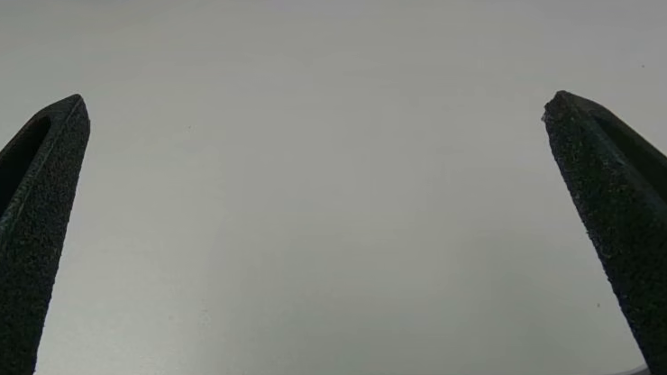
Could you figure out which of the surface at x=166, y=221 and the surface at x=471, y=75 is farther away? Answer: The surface at x=471, y=75
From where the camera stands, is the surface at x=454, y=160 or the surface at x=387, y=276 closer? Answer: The surface at x=387, y=276
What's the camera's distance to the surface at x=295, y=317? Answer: Roughly 0.235 m
